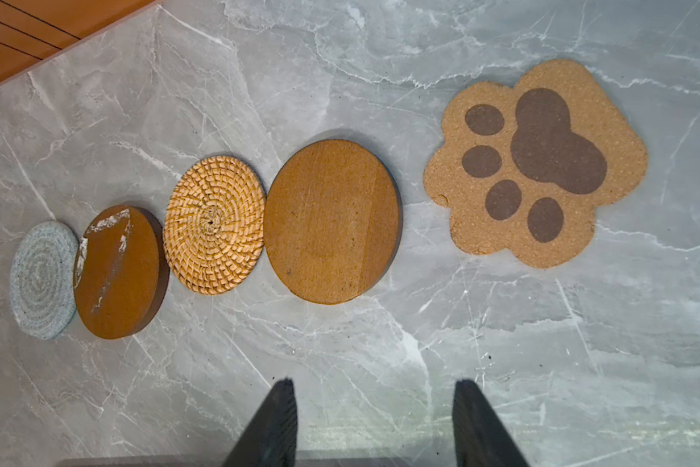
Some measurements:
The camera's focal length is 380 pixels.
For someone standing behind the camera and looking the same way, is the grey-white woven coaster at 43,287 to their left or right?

Left

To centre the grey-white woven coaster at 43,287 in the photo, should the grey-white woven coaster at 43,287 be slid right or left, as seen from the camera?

Right

